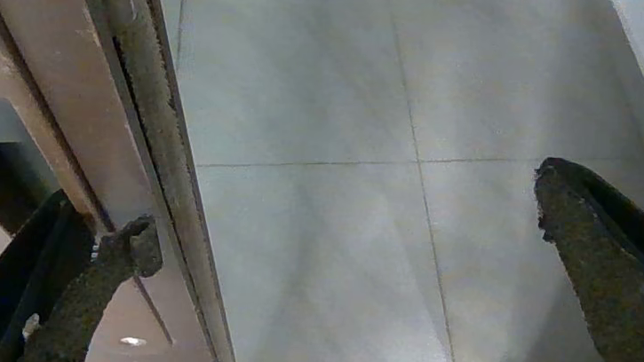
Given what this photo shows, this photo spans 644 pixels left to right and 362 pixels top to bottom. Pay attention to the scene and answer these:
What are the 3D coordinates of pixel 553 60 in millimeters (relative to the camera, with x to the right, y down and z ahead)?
(606, -315, 1551)

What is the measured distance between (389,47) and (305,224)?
1.821ft

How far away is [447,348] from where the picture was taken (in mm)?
1201

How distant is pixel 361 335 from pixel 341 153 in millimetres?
441

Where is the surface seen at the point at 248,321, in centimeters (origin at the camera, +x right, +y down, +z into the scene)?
(-15.9, 30.1, 120.0)

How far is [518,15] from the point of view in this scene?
5.284ft

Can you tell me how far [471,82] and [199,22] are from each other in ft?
2.420

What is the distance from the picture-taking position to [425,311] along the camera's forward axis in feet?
4.047

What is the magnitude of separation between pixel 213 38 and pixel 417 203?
0.692 meters

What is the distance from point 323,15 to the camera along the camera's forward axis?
5.156 feet

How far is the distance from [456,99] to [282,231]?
1.859ft

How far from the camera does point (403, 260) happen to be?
128.3cm

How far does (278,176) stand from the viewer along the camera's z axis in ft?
4.453

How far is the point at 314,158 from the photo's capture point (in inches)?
54.53

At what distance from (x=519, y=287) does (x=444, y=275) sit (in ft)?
0.537

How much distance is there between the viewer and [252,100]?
1.446 metres

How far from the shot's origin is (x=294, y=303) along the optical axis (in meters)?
1.225

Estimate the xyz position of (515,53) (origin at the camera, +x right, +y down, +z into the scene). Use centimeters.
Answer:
(50.7, -33.6, 155.4)
